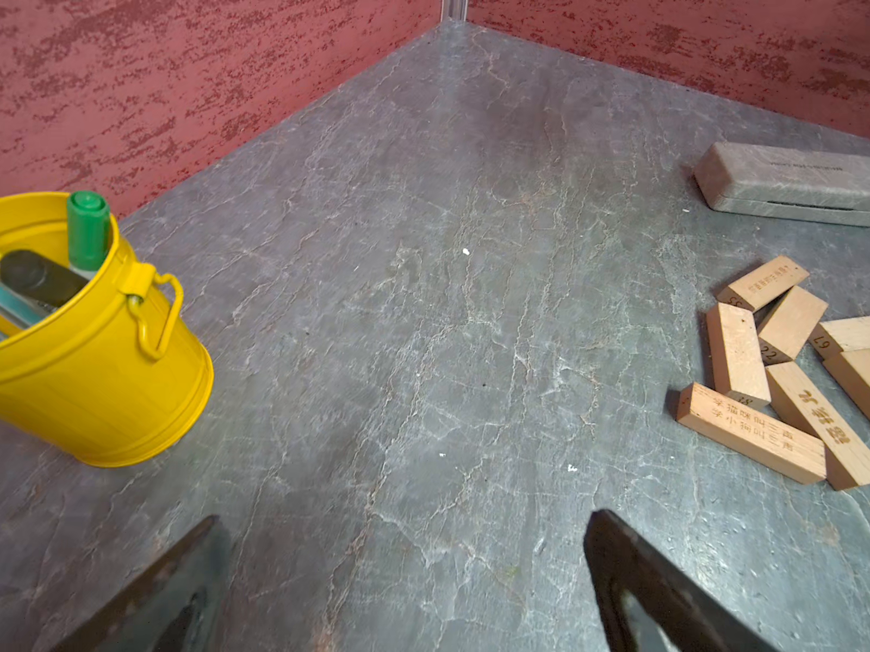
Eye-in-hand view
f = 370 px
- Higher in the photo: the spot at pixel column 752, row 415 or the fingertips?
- the spot at pixel column 752, row 415
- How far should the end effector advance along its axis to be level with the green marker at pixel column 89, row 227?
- 9.8 centimetres
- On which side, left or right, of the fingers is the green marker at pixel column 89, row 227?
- left
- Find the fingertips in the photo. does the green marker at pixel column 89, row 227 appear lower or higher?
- higher
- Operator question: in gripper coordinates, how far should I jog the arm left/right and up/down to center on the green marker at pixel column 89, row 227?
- 14.0 centimetres left, 5.1 centimetres up
